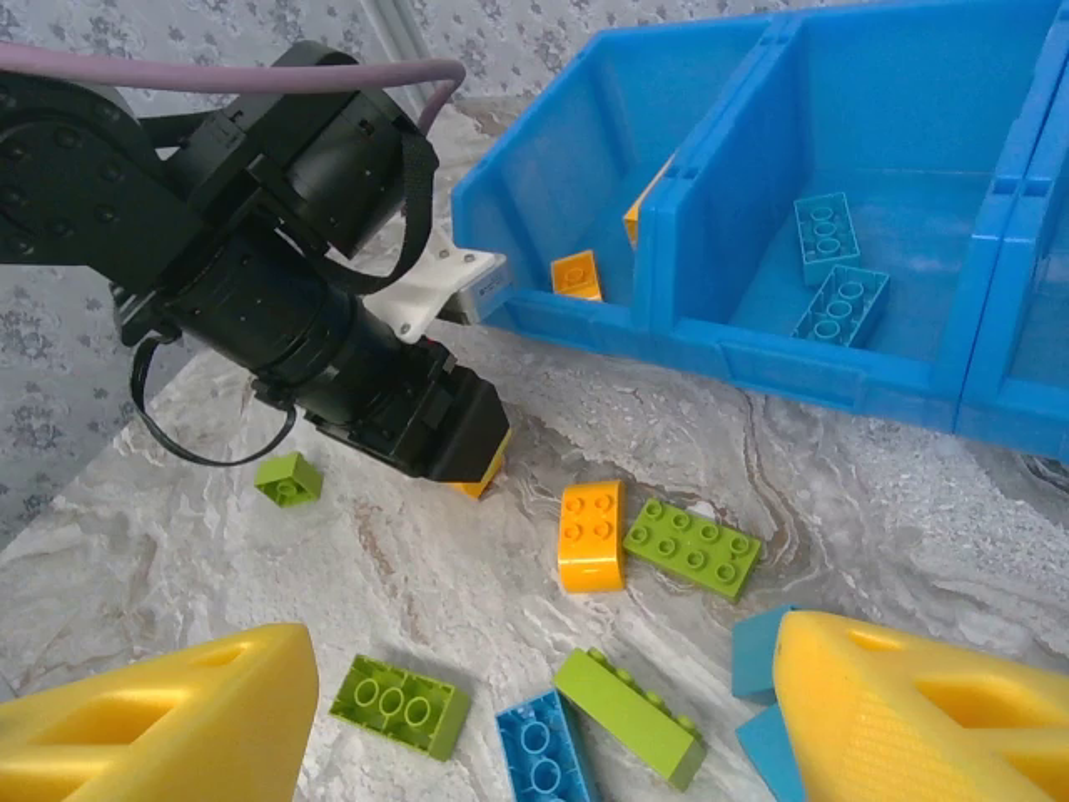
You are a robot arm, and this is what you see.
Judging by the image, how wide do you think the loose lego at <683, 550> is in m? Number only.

0.033

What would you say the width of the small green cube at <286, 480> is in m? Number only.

0.041

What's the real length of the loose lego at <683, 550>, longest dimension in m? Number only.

0.065

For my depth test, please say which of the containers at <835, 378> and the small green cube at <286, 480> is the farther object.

small green cube

